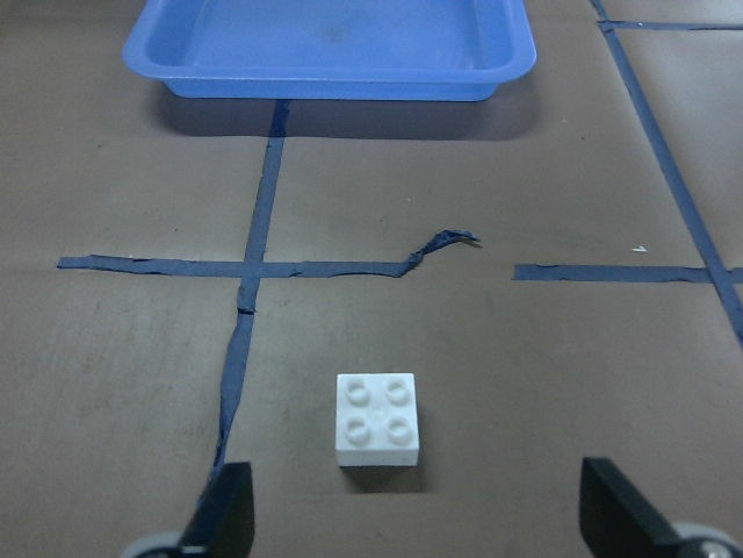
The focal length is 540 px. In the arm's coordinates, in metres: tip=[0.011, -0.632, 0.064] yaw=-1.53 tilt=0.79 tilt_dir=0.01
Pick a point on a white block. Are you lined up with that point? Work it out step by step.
White block: at (375, 403)
Where the gripper would land, going straight down: (402, 527)
Offset right in the picture ≈ -0.010 m
Offset up in the picture ≈ 0.040 m
Picture right, in the arm's axes = (cos(yaw), sin(yaw)) = (cos(-1.53), sin(-1.53)) = (0.041, -0.999)
Picture up, in the arm's axes = (-sin(yaw), cos(yaw)) = (0.999, 0.041)
Move = offset right * picture right + offset up * picture up = -0.010 * (0.041, -0.999) + 0.040 * (0.999, 0.041) = (0.040, 0.012) m
Goal = tip + move = (0.011, -0.632) + (0.040, 0.012) = (0.051, -0.620) m
Length of the move = sqrt(0.040^2 + 0.012^2) = 0.042 m
Lined up (within 0.02 m)? 0.042 >= 0.02, so no
